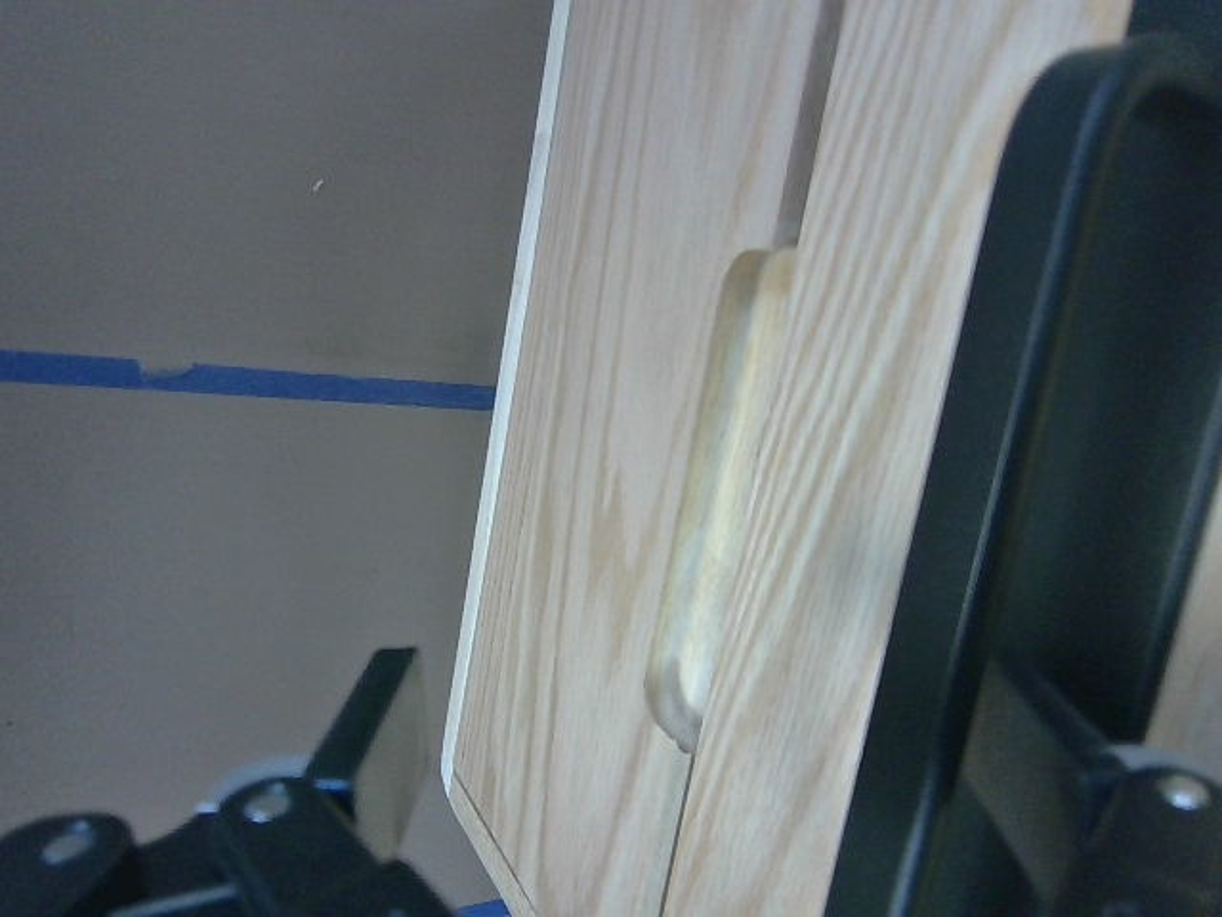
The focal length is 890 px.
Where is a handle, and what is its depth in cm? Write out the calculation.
Position in the image: (749, 329)
Edge pixels: (670, 734), (764, 253)
Size in pixels = √((764 - 670)² + (734 - 253)²) = 490 px
Real size ≈ 12.4 cm
Distance = focal length · real size / size in pixels = 890 · 12.4 / 490 = 22.5 cm
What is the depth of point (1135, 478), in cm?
12.8
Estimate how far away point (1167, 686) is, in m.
0.136
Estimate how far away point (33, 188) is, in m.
0.268
